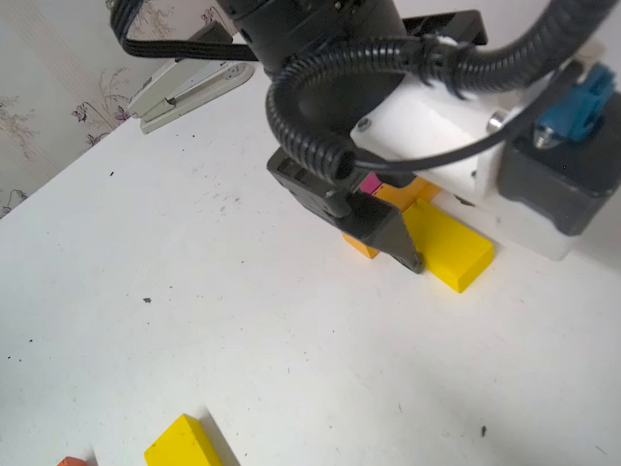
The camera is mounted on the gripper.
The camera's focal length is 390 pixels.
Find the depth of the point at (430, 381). Somewhere near 0.194 m.
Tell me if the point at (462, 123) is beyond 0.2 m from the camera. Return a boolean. False
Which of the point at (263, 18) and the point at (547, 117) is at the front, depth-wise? The point at (547, 117), by the look of it.
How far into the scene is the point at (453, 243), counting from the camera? The point at (453, 243) sits about 0.225 m away.
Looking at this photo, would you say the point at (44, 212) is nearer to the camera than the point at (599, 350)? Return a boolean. False
